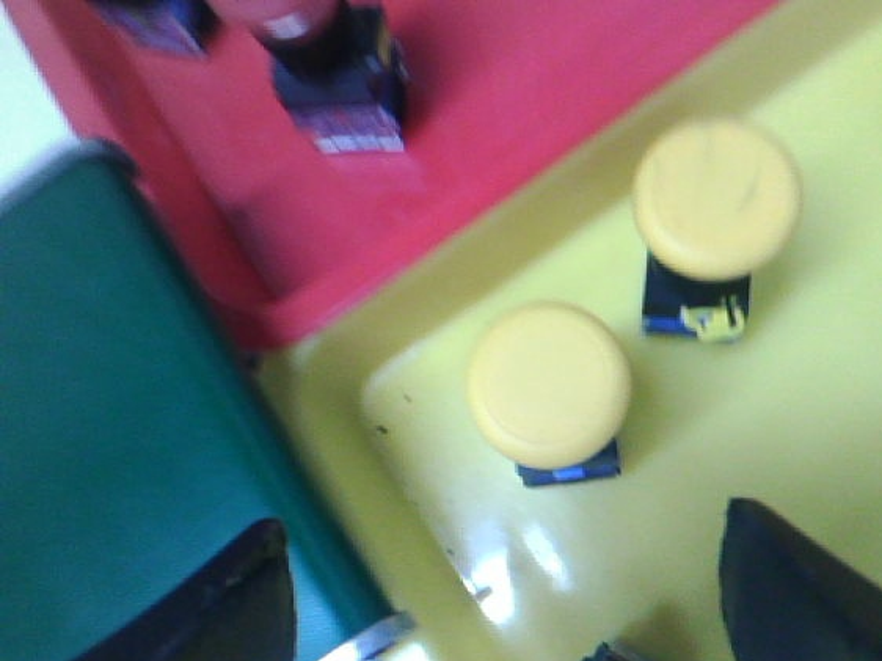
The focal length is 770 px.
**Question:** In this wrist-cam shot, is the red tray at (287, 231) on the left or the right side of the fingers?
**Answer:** left

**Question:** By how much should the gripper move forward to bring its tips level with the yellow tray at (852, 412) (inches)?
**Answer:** 4.7 in

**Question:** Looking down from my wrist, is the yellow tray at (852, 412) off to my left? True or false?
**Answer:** false

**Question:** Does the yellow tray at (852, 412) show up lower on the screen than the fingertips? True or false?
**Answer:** false

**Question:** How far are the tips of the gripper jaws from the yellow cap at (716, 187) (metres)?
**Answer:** 0.107 m

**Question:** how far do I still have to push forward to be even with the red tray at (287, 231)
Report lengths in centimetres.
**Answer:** 17.9 cm

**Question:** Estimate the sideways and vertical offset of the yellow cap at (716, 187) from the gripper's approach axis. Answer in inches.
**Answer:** 1.9 in right, then 1.8 in up

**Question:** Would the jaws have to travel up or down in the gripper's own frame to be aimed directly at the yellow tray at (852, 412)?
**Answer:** down

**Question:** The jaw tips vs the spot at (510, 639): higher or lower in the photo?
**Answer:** higher

